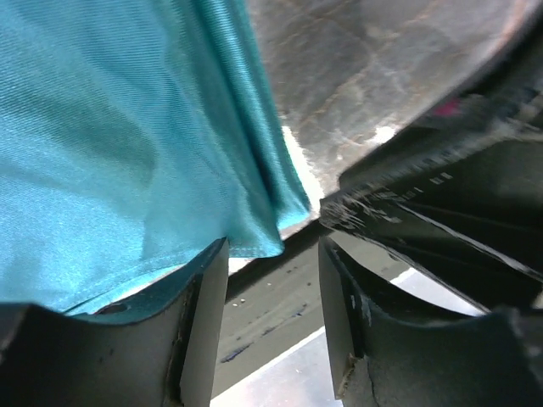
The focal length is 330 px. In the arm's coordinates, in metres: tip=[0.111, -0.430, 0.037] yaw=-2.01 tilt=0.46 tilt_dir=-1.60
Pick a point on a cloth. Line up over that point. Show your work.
Cloth: pixel (144, 153)
Where the gripper would land: (272, 246)
Error right in the picture ~ -0.041 m
Error up in the picture ~ 0.045 m
Picture right, in the arm's axes = (cos(yaw), sin(yaw)) = (cos(-2.01), sin(-2.01)) = (-0.425, -0.905)
Picture up, in the arm's axes = (-sin(yaw), cos(yaw)) = (0.905, -0.425)
Move = error right * picture right + error up * picture up = -0.041 * (-0.425, -0.905) + 0.045 * (0.905, -0.425) = (0.058, 0.018) m
Target = tip + move = (0.111, -0.430) + (0.058, 0.018) = (0.169, -0.412) m
Distance to move = sqrt(0.058**2 + 0.018**2) = 0.061 m
Lined up to begin with (within 0.02 m)? 0.061 >= 0.02, so no
